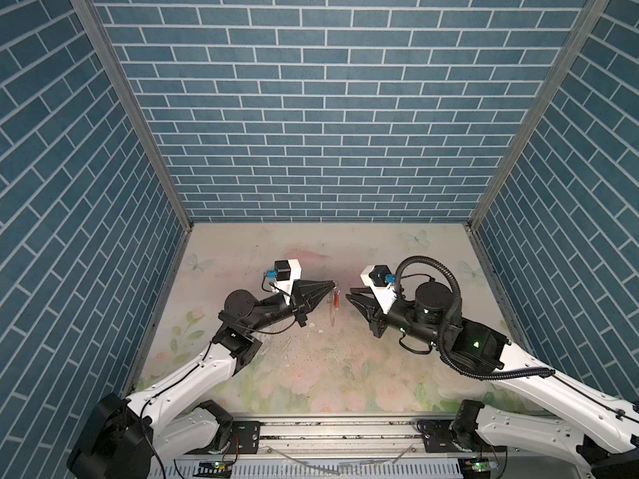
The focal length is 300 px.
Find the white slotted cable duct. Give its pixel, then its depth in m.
(403, 468), 0.715 m
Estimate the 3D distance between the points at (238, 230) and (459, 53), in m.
0.93
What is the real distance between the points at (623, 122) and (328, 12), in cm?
70.9
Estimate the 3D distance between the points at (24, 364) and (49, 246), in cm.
23.2
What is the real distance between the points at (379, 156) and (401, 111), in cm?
15.9
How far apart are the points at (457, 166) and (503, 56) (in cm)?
34.3
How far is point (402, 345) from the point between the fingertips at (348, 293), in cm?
15.2
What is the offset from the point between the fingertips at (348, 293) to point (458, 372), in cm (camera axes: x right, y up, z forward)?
15.9, -10.0, -17.6
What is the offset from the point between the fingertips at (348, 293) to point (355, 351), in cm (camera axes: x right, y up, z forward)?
4.3, -20.9, 24.1
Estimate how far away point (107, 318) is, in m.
0.80
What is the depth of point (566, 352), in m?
0.81
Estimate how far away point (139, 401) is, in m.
0.44
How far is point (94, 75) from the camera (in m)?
0.77
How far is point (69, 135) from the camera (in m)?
0.67
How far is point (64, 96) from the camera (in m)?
0.67
